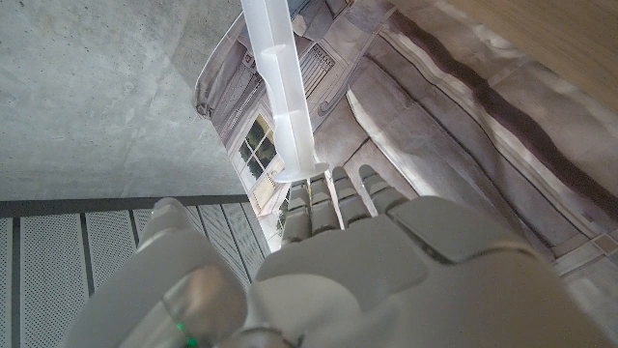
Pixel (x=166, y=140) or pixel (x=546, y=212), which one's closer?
pixel (x=546, y=212)
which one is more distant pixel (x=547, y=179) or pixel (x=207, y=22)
pixel (x=207, y=22)
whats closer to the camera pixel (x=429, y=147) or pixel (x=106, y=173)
pixel (x=429, y=147)
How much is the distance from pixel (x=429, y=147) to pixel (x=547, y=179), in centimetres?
20.1 cm
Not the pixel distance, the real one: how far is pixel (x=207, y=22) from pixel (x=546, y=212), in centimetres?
110.9 cm
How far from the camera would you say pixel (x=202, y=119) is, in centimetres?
117.0 cm
